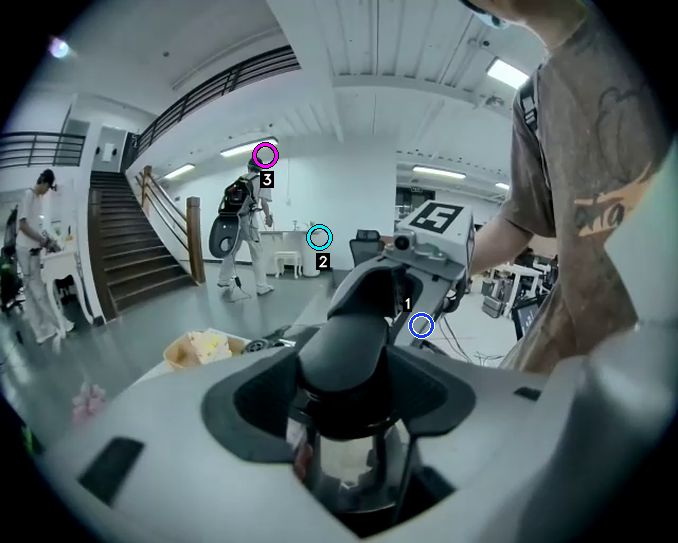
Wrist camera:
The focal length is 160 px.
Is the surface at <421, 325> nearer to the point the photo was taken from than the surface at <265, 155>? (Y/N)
Y
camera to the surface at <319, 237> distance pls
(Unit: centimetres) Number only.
257
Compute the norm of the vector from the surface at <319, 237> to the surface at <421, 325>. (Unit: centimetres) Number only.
255
